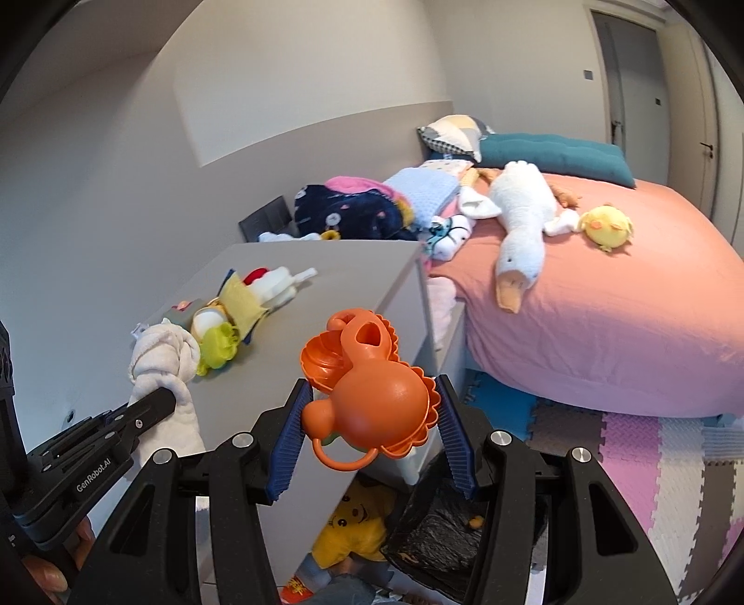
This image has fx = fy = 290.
[request] How wide is the orange toy at pixel <381, 404> where the fingers would close on it?
[A] 1.1 inches [B] 1.8 inches [C] 2.9 inches
[reply] [B]
[request] Camera-to-orange toy at pixel <381, 404> range?
[A] 3.8 inches [B] 6.3 inches
[reply] [A]
